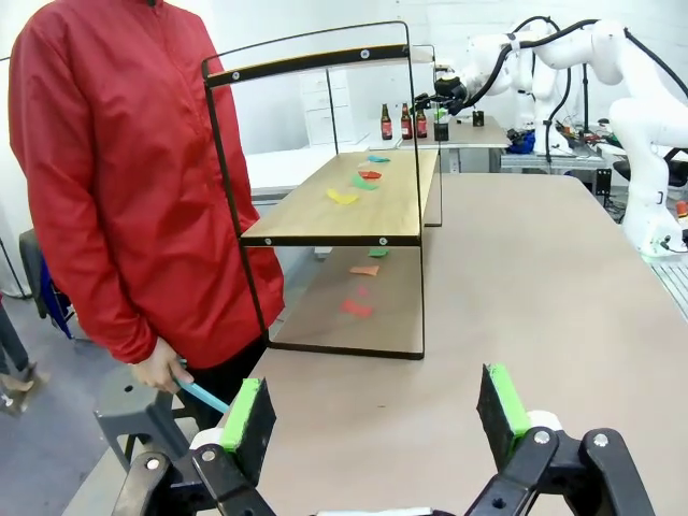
I need to know: is point (x=167, y=56) over 1.1 metres from the camera?
A) No
B) Yes
A) No
Can you tell how far point (x=120, y=346) is from the camera?
A) 1.155 metres
B) 2.433 metres
C) 0.549 metres
D) 0.261 metres
C) 0.549 metres
How far does the camera sit from point (x=647, y=243)?
A) 1.652 metres
B) 0.799 metres
B) 0.799 metres
How much distance lies between point (x=430, y=219) and point (x=550, y=371), point to point?
A) 0.217 metres
B) 0.475 metres
B) 0.475 metres
